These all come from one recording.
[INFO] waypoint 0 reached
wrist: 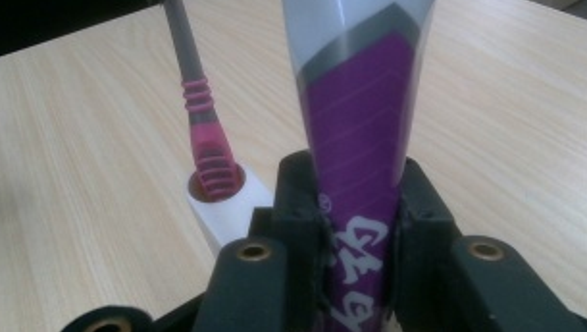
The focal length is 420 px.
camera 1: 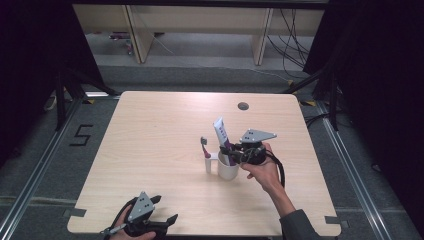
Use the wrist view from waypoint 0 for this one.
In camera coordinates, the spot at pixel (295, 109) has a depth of 32.3 cm.
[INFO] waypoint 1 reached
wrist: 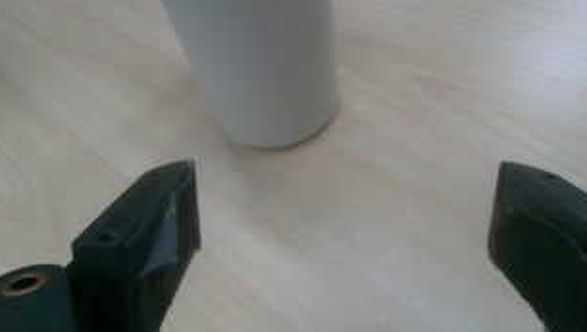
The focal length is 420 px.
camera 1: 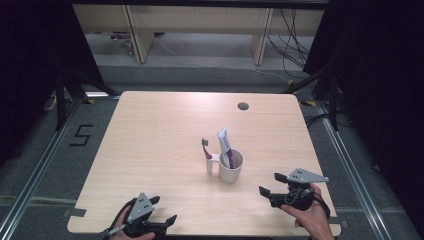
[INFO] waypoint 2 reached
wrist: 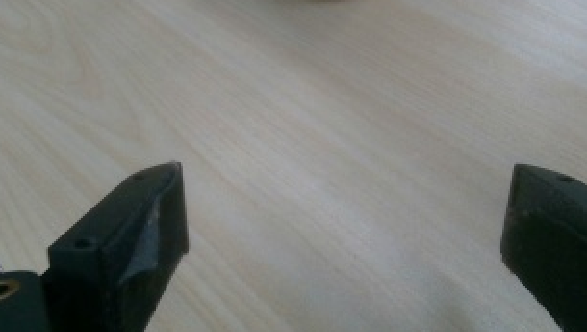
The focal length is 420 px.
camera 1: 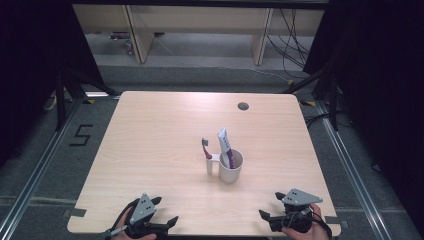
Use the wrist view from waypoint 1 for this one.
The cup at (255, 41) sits 16.4 cm from the camera.
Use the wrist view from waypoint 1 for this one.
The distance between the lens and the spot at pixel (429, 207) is 18.5 cm.
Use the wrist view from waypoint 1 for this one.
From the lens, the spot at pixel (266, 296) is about 17.4 cm away.
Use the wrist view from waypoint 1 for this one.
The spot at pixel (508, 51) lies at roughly 23.8 cm from the camera.
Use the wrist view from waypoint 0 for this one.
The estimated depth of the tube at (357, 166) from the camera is 6.9 cm.
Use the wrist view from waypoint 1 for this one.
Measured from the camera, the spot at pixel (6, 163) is 25.1 cm away.
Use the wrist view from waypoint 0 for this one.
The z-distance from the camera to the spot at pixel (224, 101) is 34.0 cm.
